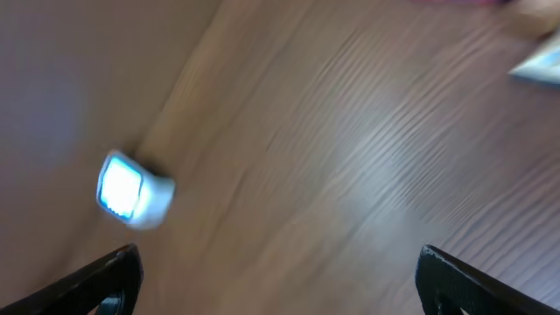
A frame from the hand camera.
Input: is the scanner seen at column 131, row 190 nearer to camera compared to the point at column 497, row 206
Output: No
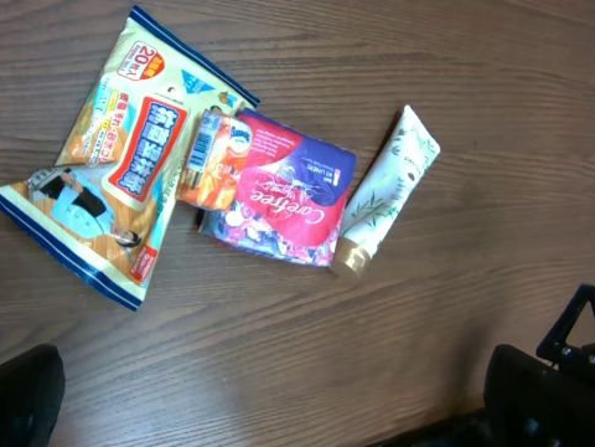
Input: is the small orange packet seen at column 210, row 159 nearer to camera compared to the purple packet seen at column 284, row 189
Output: Yes
